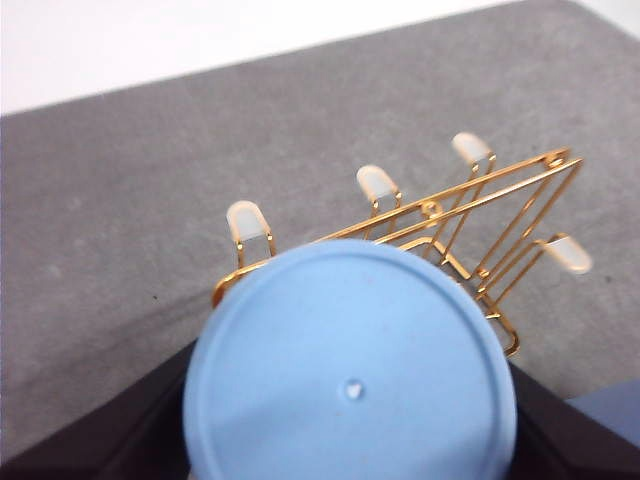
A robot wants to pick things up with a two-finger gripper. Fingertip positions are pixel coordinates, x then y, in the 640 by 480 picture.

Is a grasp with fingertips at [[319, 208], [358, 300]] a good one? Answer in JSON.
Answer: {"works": false, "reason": "off_balance"}

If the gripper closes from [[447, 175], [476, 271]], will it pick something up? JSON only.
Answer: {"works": true}

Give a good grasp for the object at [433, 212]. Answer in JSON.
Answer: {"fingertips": [[415, 186], [483, 266]]}

